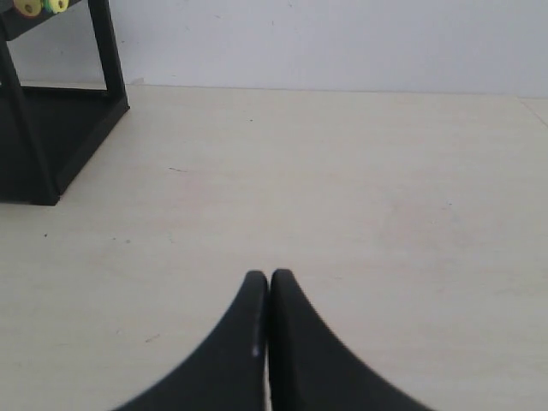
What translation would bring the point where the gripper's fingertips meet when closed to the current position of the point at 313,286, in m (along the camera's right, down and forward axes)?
(0.033, 0.048, 0.219)

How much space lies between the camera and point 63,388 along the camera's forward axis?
26.9 centimetres

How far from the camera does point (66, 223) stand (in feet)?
1.30

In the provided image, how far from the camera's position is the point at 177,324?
1.011 feet

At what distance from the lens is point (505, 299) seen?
331mm

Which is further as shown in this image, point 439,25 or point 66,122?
point 439,25

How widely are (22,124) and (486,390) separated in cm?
41.4

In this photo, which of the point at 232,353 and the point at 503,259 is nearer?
the point at 232,353

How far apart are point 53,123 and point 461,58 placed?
570 millimetres

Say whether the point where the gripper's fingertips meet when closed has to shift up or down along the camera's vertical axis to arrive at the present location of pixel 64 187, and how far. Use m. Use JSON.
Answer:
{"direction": "up", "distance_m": 0.031}

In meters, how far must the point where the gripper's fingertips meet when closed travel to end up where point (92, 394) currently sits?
0.21

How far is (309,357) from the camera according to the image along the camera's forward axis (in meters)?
0.07

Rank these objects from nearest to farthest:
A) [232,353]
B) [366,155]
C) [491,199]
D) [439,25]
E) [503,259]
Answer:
[232,353] → [503,259] → [491,199] → [366,155] → [439,25]

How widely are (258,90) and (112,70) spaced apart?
214 millimetres

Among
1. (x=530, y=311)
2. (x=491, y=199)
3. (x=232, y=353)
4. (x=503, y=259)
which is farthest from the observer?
(x=491, y=199)

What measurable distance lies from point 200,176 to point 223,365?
40.1 cm

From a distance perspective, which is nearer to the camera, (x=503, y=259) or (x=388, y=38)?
(x=503, y=259)

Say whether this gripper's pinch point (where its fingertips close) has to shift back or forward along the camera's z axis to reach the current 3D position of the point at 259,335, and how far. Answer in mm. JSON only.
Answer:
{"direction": "back", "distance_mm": 37}

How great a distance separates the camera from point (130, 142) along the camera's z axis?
1.724 feet

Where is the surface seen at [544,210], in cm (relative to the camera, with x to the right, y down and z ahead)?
(26.9, 2.3, 42.3)

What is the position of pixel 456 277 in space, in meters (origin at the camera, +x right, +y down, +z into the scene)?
(0.151, 0.074, 0.348)

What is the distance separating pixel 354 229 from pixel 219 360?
1.100 feet

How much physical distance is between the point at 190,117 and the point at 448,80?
15.37 inches

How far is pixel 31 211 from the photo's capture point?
413 mm

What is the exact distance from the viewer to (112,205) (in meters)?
0.42

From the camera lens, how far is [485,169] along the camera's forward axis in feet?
1.59

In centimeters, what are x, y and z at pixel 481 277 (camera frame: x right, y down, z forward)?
(17.1, 7.4, 34.9)
